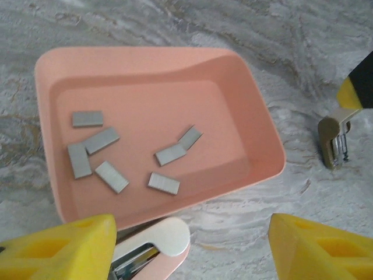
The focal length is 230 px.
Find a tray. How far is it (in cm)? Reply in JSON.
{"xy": [146, 52], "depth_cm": 19.1}
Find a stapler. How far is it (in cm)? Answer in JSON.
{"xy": [156, 250], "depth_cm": 15.5}
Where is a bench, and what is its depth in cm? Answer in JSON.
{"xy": [291, 35], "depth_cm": 36.5}
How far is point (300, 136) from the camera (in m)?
0.286
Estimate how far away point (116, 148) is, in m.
0.191
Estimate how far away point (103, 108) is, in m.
0.199
